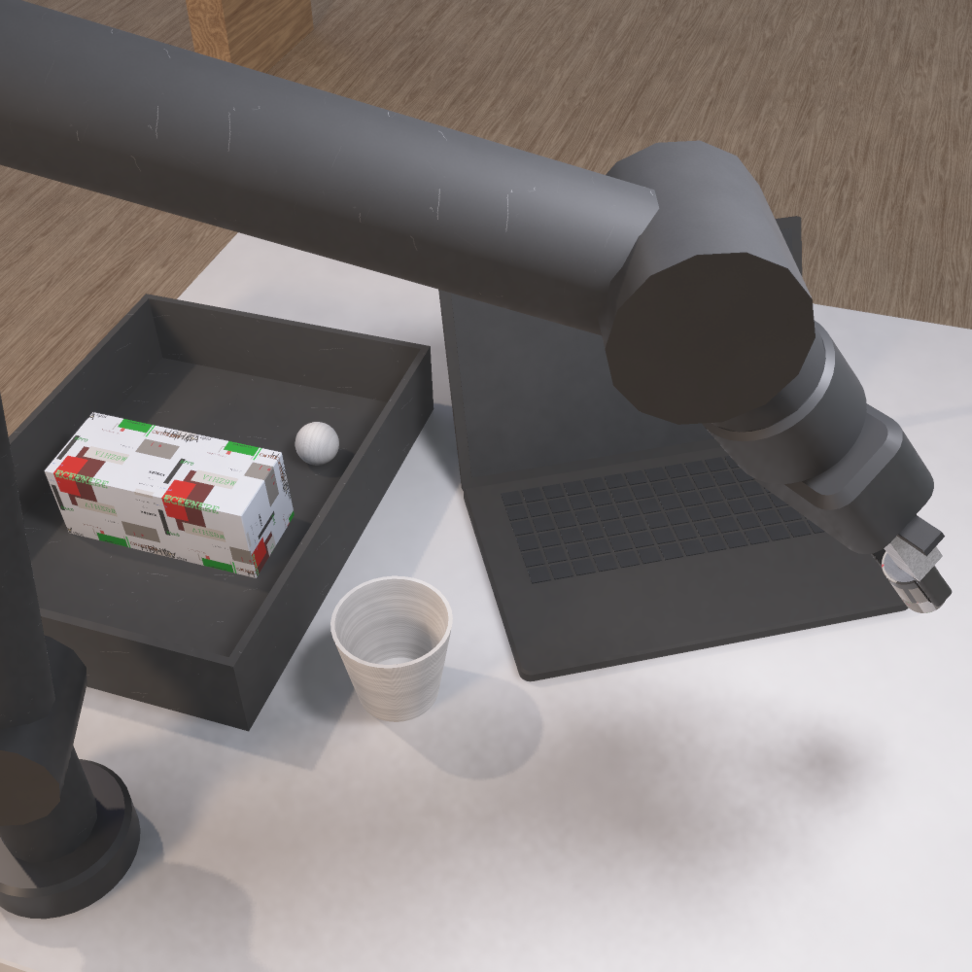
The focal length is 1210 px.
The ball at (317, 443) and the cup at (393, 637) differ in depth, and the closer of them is the cup.
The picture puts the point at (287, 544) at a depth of 1.04 m.
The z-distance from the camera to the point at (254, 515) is 0.98 m.
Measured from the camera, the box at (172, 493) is 0.98 m away.
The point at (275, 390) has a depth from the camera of 1.20 m.
